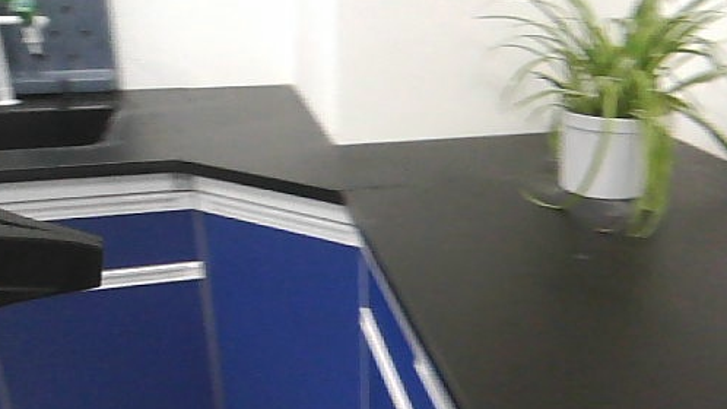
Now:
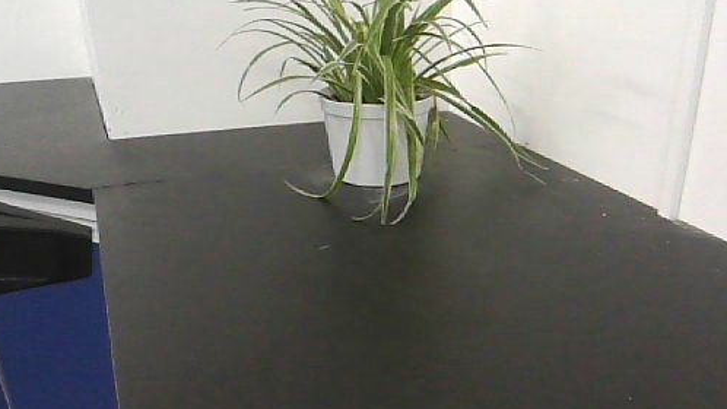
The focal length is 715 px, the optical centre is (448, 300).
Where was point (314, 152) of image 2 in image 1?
[532, 163]
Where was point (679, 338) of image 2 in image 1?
out of view
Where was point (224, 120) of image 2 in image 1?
[440, 129]
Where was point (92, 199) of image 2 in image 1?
[342, 200]
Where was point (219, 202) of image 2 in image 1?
[464, 208]
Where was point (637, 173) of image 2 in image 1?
out of view
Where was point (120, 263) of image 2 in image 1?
[400, 262]
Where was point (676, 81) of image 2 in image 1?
out of view
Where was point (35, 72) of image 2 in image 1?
[244, 77]
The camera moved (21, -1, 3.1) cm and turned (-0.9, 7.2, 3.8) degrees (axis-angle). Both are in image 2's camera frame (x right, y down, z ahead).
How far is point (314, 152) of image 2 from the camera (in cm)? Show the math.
Match in image 1: (532, 163)
Lens distortion: small
Without the rotation = (532, 163) rotated by (0.9, -7.2, -3.8) degrees = (432, 150)
Disparity in x = 432 - 314 = 118 px
Pixels from centre = 432 - 448 = -16 px
Depth = (focal length * move right - pixels from centre * move ahead) / disparity = (715 * 21 - (-16) * 3.1) / 118 = (15015 - (-49.6)) / 118 = 15064.6 / 118 = 127.7 cm
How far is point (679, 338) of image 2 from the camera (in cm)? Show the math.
Match in image 1: out of view, so can't triangulate
Depth ≈ 71.7 cm
